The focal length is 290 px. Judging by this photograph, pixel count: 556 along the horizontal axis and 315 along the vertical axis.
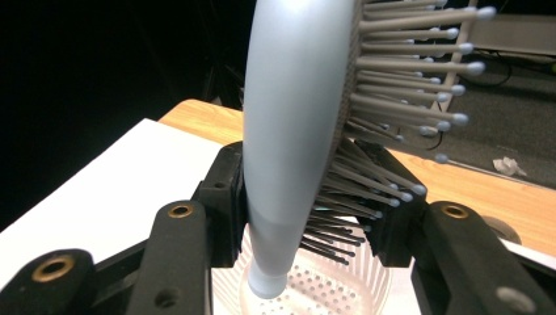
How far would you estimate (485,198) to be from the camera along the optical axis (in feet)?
1.059

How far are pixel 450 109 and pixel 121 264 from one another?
161.5 cm

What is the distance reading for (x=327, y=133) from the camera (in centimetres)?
6.0

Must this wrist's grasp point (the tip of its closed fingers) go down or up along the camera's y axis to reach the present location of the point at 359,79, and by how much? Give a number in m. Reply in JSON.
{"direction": "up", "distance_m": 0.026}

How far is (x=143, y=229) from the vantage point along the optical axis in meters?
0.354

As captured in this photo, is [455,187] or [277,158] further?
[455,187]

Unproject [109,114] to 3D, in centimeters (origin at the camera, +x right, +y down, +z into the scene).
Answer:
(-66.2, -16.7, 111.8)

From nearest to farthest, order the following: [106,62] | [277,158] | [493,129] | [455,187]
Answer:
[277,158]
[455,187]
[106,62]
[493,129]

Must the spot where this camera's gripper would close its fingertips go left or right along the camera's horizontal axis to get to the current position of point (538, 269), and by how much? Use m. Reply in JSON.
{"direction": "right", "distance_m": 0.048}

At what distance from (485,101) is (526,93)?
7.64 inches

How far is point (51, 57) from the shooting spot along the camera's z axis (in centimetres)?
90.1

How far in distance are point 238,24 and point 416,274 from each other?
1502 mm

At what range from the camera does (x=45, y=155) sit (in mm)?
953

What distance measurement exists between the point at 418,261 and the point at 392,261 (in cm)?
1.1

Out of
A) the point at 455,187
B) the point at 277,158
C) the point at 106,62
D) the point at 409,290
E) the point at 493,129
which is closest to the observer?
the point at 277,158

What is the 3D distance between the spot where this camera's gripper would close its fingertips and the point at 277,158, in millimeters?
51

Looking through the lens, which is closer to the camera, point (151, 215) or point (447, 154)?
point (151, 215)

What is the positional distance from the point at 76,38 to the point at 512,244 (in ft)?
4.018

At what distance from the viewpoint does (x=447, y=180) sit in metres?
0.349

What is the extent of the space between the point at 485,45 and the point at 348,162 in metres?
1.577

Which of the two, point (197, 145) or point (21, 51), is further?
point (21, 51)

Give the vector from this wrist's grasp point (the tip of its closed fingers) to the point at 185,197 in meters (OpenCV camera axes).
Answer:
(-0.131, 0.047, 0.266)

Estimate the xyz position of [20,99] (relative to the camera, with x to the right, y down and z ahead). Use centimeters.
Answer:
(-77.7, -17.5, 85.6)

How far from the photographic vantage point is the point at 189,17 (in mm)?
1335

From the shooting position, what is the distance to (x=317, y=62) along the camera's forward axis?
0.168 feet

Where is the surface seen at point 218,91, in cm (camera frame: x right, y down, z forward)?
(-32.1, -35.8, 154.9)

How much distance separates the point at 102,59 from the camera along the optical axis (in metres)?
1.040
